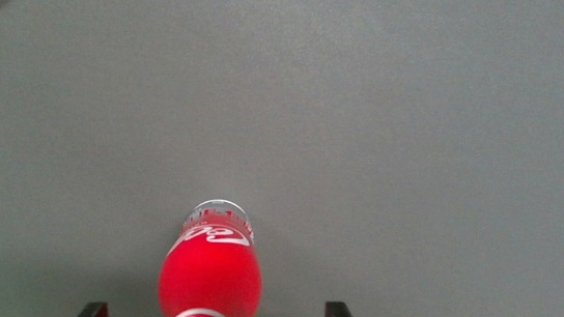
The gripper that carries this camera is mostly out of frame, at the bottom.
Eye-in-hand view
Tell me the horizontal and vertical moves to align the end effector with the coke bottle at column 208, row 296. 0.1 centimeters to the left, then 0.7 centimeters up
